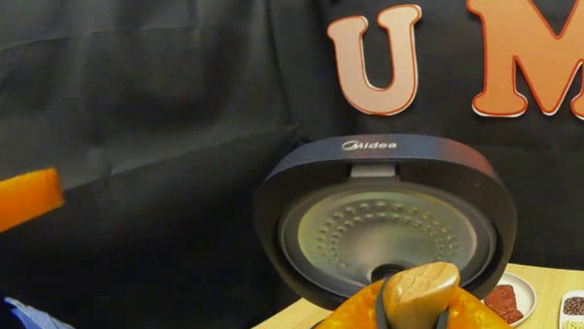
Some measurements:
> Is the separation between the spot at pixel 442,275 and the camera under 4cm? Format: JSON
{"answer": false}
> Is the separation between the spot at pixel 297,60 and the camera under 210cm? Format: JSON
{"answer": true}
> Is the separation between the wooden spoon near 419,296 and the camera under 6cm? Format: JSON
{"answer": false}
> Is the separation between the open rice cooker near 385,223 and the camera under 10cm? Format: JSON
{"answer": false}
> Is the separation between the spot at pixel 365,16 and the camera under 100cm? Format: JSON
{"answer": true}
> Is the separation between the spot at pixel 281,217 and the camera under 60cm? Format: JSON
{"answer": true}
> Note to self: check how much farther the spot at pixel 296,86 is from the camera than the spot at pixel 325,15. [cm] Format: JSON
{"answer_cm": 18.5}
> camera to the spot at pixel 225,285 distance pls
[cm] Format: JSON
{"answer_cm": 92.5}
